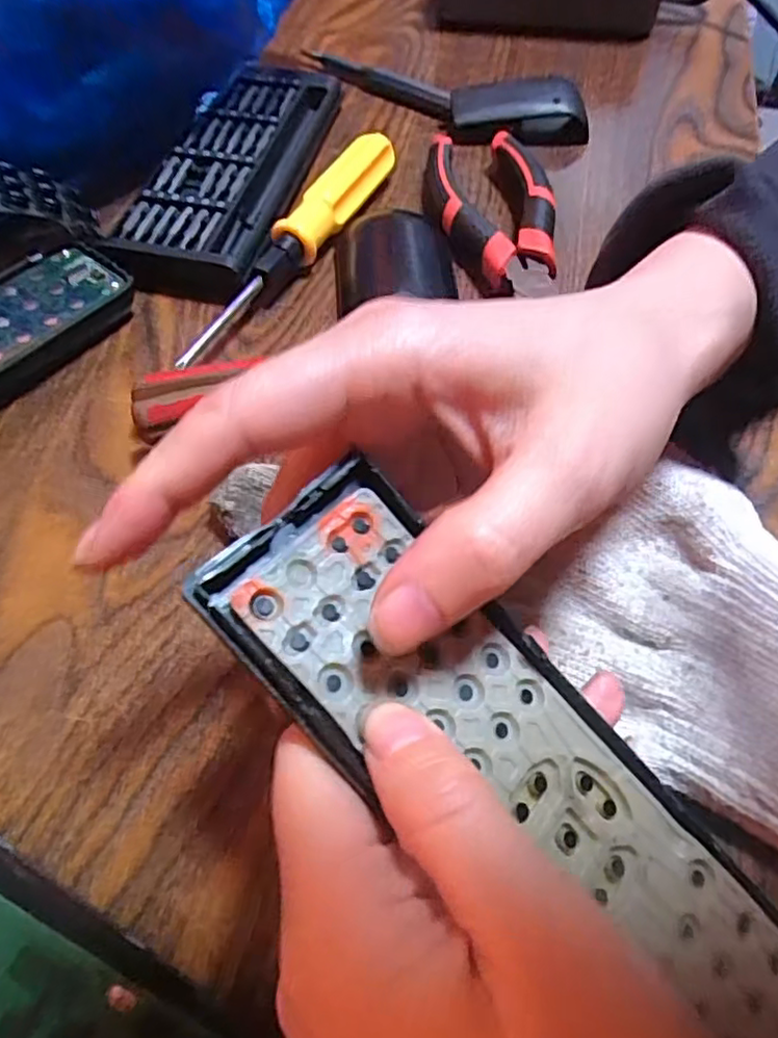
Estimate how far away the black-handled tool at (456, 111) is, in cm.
34.9
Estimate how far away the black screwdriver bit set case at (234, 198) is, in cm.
30.0
